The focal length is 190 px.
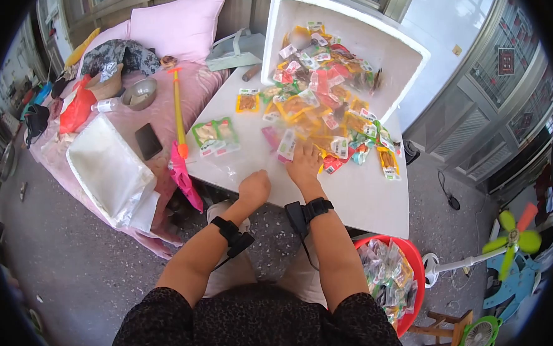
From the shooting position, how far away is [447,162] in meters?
1.250

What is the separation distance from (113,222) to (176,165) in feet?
0.893

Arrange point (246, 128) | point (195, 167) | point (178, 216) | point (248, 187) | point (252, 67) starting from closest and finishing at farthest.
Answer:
point (248, 187)
point (195, 167)
point (246, 128)
point (252, 67)
point (178, 216)

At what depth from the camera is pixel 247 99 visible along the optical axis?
64.4 cm

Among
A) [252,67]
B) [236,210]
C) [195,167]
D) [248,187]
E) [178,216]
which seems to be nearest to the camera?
[236,210]

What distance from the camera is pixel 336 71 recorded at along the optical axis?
0.721 meters

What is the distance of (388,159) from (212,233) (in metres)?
0.632

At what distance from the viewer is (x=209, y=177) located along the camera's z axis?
0.503 metres

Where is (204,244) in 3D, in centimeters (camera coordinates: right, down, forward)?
(-14.1, 14.0, 33.7)

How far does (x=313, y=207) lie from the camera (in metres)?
0.400

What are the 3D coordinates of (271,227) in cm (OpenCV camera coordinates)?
(-2.5, 27.2, 93.5)

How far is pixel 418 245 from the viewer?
39.59 inches

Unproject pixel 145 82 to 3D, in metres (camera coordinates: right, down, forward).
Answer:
(-0.615, -0.418, 0.661)

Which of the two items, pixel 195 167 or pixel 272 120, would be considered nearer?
pixel 195 167

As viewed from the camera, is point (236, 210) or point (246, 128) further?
point (246, 128)

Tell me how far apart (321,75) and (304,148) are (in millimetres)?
442

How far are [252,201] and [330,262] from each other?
0.717 feet

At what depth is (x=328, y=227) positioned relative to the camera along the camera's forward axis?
14.41 inches

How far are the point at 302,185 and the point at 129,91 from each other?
2.889ft

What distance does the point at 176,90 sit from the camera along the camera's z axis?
66.5 cm

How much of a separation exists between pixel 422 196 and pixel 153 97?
1855mm

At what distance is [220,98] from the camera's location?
651 millimetres

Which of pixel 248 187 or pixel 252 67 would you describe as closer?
pixel 248 187
